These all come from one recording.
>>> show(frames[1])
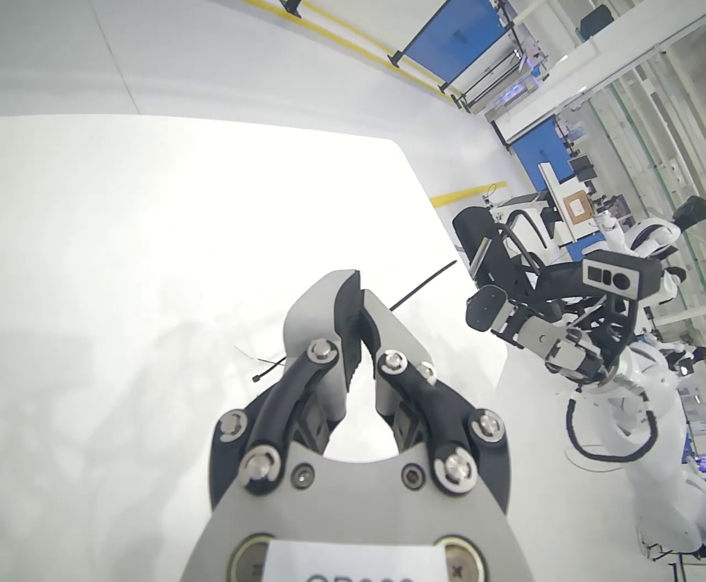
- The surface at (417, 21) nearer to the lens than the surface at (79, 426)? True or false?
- False.
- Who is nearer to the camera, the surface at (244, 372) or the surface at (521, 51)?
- It looks like the surface at (244, 372) is nearer.
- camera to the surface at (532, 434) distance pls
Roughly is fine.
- I'd estimate 2.0m.
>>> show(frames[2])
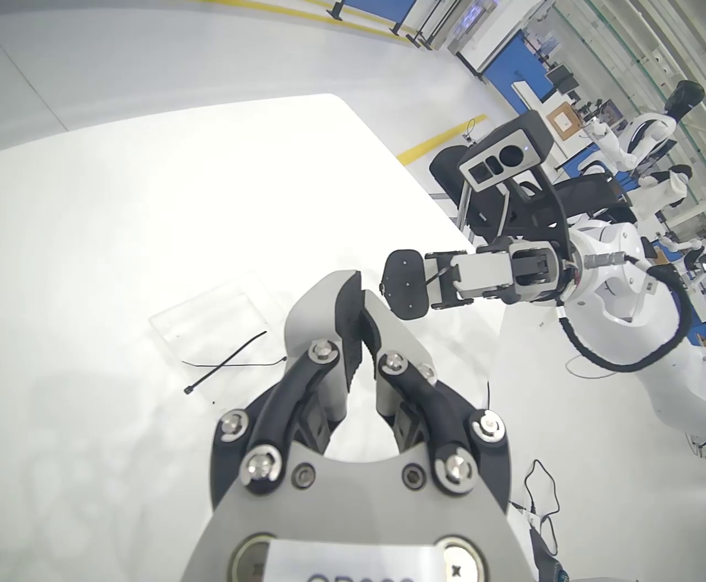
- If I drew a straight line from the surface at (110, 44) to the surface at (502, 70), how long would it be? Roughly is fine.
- Around 6.0m, point to point.
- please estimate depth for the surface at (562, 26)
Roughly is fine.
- Looks like 3.6m.
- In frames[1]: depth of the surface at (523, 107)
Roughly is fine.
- Around 4.7m.
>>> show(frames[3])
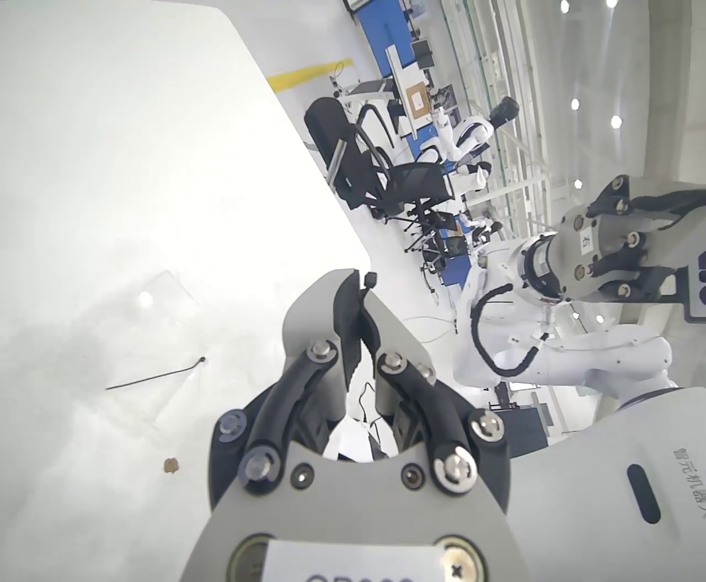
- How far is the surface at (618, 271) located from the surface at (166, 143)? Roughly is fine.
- approx 0.4m
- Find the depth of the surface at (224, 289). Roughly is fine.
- I'd say 0.3m.
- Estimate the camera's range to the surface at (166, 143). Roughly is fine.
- The depth is 0.3m.
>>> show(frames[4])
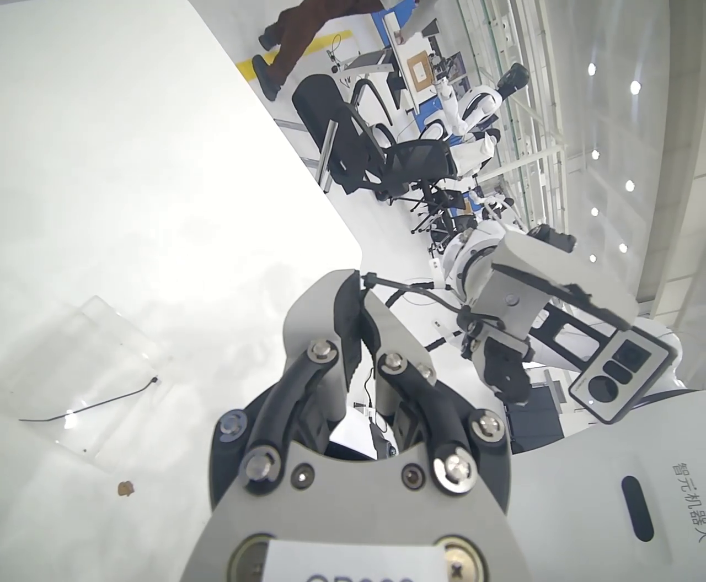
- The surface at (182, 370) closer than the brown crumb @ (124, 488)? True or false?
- False.
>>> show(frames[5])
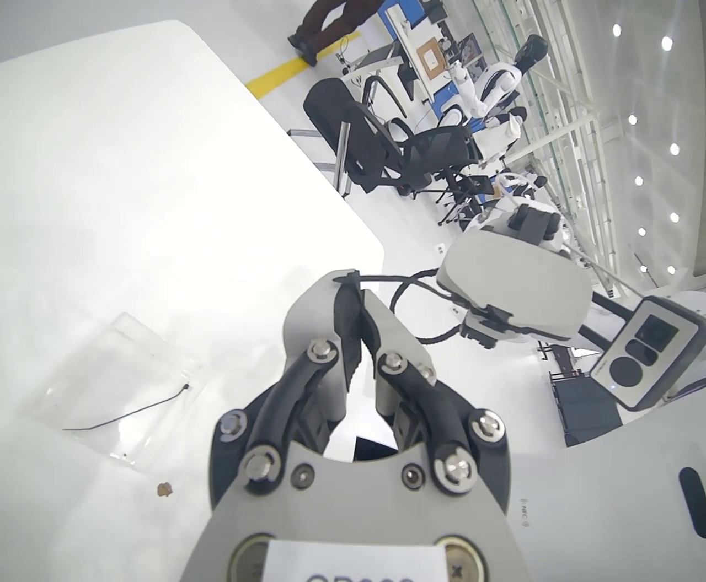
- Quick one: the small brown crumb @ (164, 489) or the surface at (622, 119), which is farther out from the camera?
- It would be the surface at (622, 119).
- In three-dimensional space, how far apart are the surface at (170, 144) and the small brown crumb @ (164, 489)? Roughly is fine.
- I'd say 0.4m.
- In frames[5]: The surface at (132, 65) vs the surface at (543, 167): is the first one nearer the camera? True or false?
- True.
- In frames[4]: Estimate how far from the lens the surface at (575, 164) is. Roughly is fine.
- The camera is 4.9m from the surface at (575, 164).
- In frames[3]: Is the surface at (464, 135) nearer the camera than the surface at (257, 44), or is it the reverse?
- The surface at (257, 44), I think.
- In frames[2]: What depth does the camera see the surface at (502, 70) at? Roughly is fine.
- About 4.6m.
